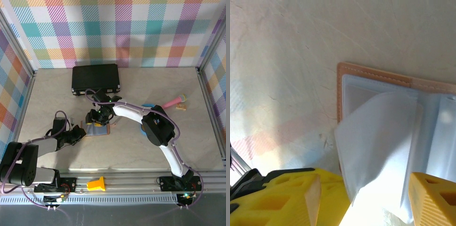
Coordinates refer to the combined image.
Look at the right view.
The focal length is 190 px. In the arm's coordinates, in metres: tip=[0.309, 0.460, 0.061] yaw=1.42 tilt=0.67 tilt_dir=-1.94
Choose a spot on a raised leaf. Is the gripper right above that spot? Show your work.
Raised leaf: at (377, 141)
Going straight down, the gripper lands at: (399, 152)
Offset right in the picture ≈ -0.017 m
Offset up in the picture ≈ 0.003 m
Picture right, in the arm's axes = (cos(yaw), sin(yaw)) = (cos(1.42), sin(1.42)) = (0.150, 0.989)
Picture up, in the arm's axes = (-sin(yaw), cos(yaw)) = (-0.989, 0.150)
Move = offset right * picture right + offset up * picture up = -0.017 * (0.150, 0.989) + 0.003 * (-0.989, 0.150) = (-0.006, -0.016) m
Goal = tip + move = (0.309, 0.460) + (-0.006, -0.016) = (0.303, 0.444) m
Length of the move = sqrt((-0.006)^2 + (-0.016)^2) = 0.017 m
Lined up (within 0.02 m)? 0.017 < 0.02, so yes
